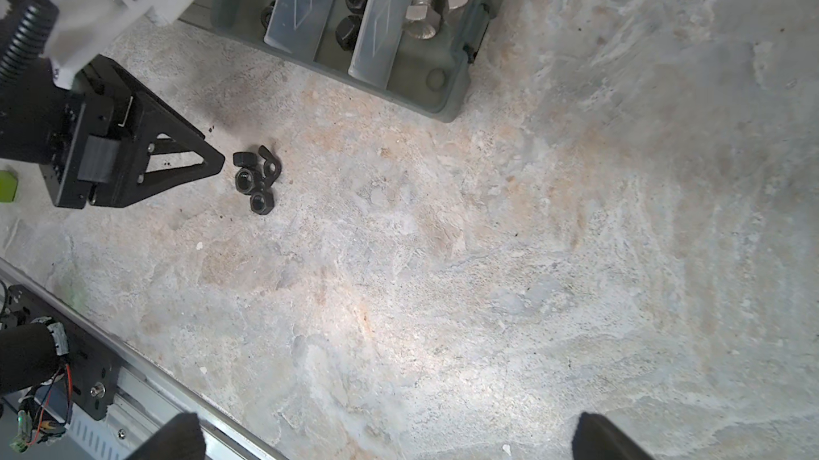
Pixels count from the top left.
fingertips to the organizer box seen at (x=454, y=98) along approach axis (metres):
0.182
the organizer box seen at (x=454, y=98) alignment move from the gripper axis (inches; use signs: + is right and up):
1.8, 1.7
